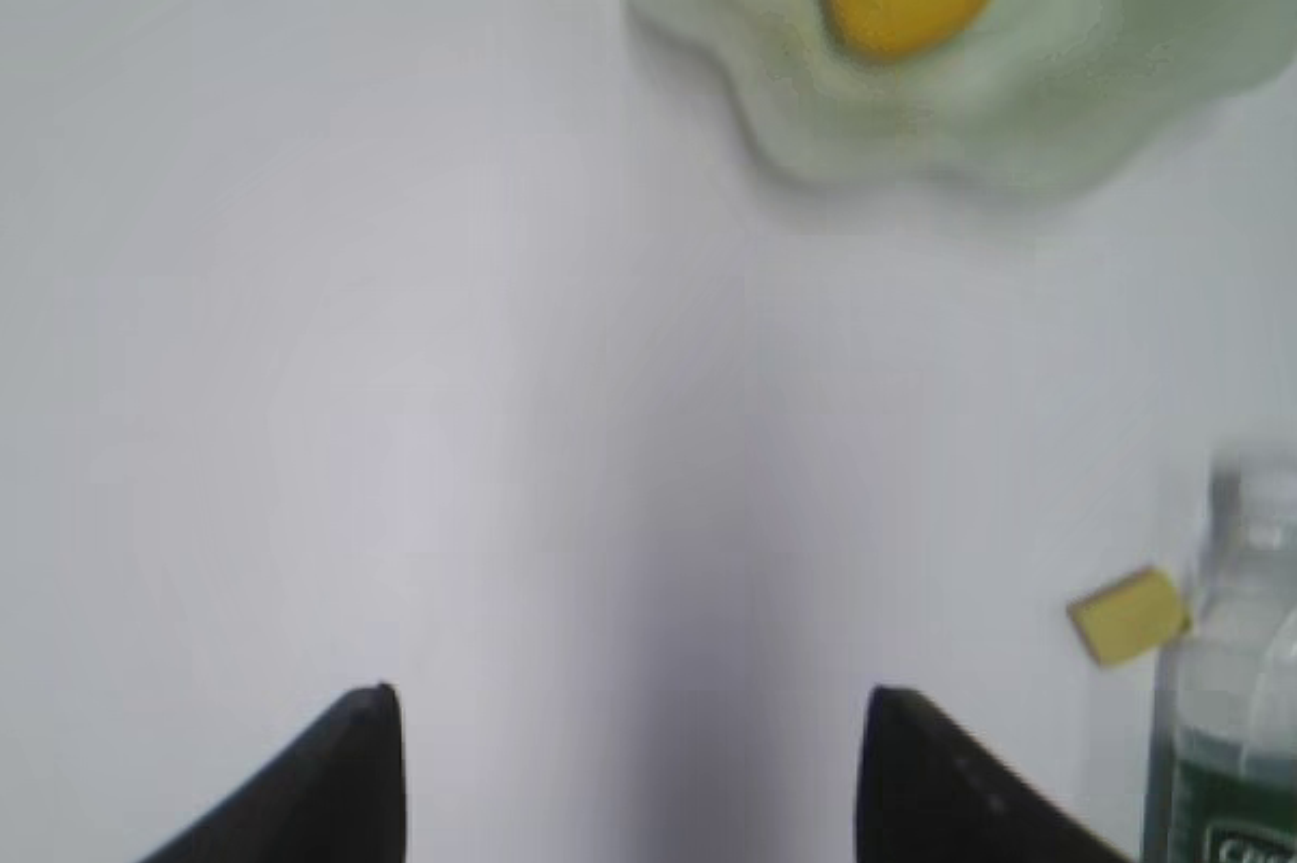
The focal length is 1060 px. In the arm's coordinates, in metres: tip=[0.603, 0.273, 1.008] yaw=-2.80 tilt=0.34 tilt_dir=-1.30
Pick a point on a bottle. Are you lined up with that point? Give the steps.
Bottle: pixel (1233, 831)
Where the gripper would land: (599, 556)
Error right in the picture ≈ 0.181 m
Error up in the picture ≈ -0.074 m
Picture right, in the arm's axes = (cos(yaw), sin(yaw)) = (cos(-2.80), sin(-2.80)) = (-0.942, -0.335)
Picture up, in the arm's axes = (-sin(yaw), cos(yaw)) = (0.335, -0.942)
Move = error right × picture right + error up × picture up = 0.181 × (-0.942, -0.335) + (-0.074) × (0.335, -0.942) = (-0.195, 0.009) m
New position = tip + move = (0.603, 0.273) + (-0.195, 0.009) = (0.408, 0.282) m
Length of the move = √((-0.195)² + 0.009²) = 0.195 m
Lined up (within 0.02 m)? 0.195 ≥ 0.02, so no
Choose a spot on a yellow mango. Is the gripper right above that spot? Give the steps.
Yellow mango: pixel (888, 31)
Where the gripper would land: (599, 556)
Error right in the picture ≈ 0.082 m
Error up in the picture ≈ 0.157 m
Picture right, in the arm's axes = (cos(yaw), sin(yaw)) = (cos(-2.80), sin(-2.80)) = (-0.942, -0.335)
Picture up, in the arm's axes = (-sin(yaw), cos(yaw)) = (0.335, -0.942)
Move = error right × picture right + error up × picture up = 0.082 × (-0.942, -0.335) + 0.157 × (0.335, -0.942) = (-0.025, -0.175) m
New position = tip + move = (0.603, 0.273) + (-0.025, -0.175) = (0.578, 0.098) m
Length of the move = √((-0.025)² + (-0.175)²) = 0.177 m
Lined up (within 0.02 m)? 0.177 ≥ 0.02, so no
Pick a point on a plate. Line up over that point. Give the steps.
Plate: pixel (1049, 91)
Where the gripper would land: (599, 556)
Error right in the picture ≈ 0.141 m
Error up in the picture ≈ 0.148 m
Picture right, in the arm's axes = (cos(yaw), sin(yaw)) = (cos(-2.80), sin(-2.80)) = (-0.942, -0.335)
Picture up, in the arm's axes = (-sin(yaw), cos(yaw)) = (0.335, -0.942)
Move = error right × picture right + error up × picture up = 0.141 × (-0.942, -0.335) + 0.148 × (0.335, -0.942) = (-0.083, -0.187) m
New position = tip + move = (0.603, 0.273) + (-0.083, -0.187) = (0.520, 0.086) m
Length of the move = √((-0.083)² + (-0.187)²) = 0.205 m
Lined up already (within 0.02 m)? 0.205 ≥ 0.02, so no
